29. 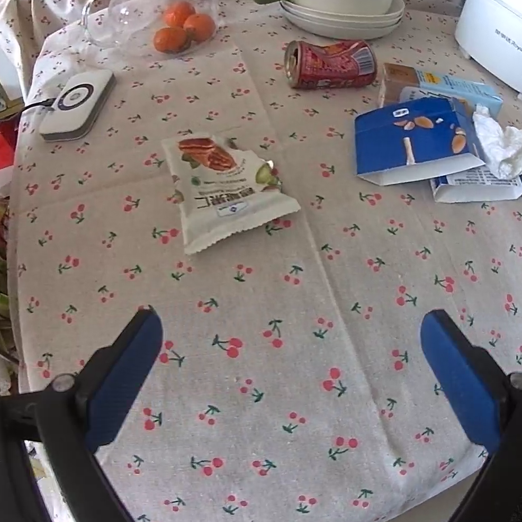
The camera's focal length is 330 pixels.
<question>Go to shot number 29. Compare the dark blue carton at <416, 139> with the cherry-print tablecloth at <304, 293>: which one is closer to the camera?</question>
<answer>The cherry-print tablecloth.</answer>
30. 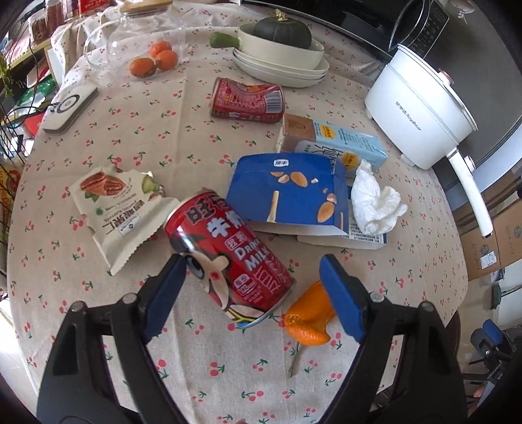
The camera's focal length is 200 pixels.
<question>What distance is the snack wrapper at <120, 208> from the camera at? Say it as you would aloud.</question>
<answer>Fourteen centimetres.</answer>
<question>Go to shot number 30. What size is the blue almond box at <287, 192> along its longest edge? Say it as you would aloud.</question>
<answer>Ten centimetres.</answer>
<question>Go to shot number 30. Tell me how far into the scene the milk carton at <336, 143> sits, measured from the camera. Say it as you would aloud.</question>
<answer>Seventeen centimetres.</answer>
